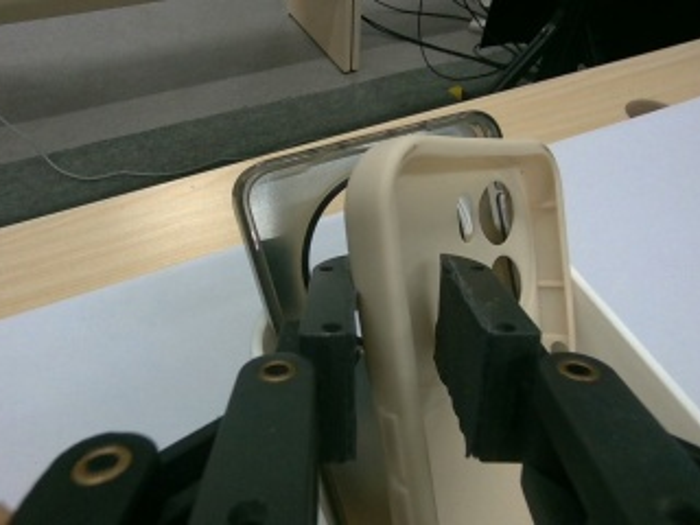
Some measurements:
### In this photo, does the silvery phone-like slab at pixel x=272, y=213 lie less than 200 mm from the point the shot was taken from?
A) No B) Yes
B) Yes

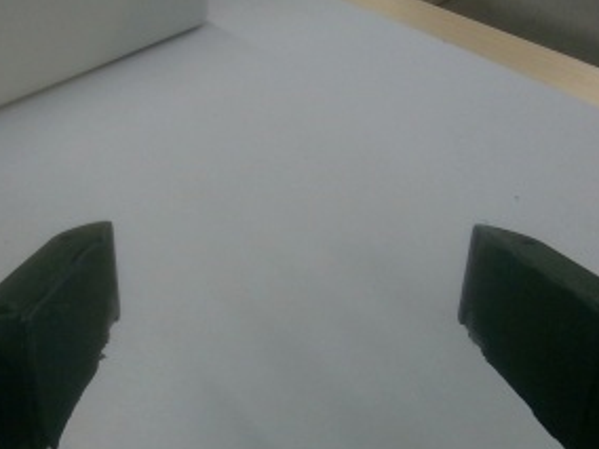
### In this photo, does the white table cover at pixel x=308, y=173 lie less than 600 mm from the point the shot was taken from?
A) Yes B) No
A) Yes

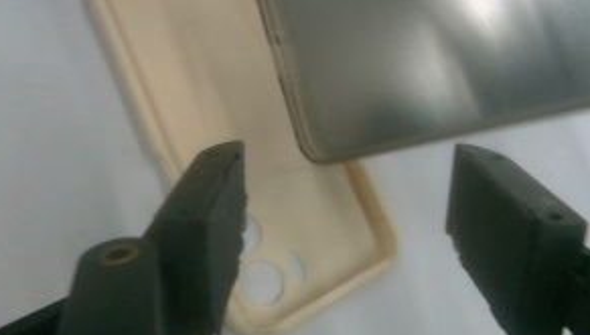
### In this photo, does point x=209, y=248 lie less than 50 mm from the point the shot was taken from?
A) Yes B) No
B) No

